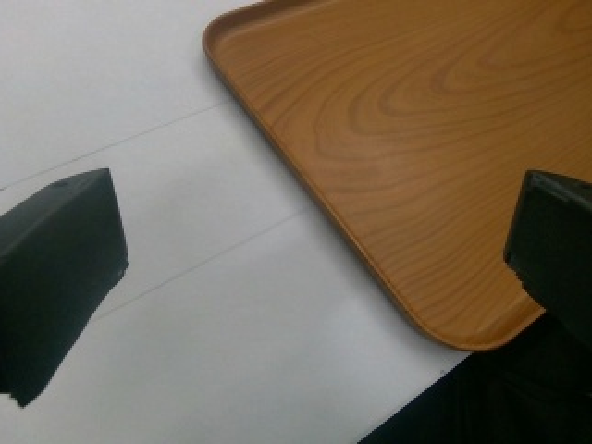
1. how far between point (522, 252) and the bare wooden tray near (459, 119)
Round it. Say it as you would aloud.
Twenty centimetres
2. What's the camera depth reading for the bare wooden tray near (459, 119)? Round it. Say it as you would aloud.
Twenty-six centimetres
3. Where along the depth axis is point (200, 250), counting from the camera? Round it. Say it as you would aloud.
Twenty centimetres
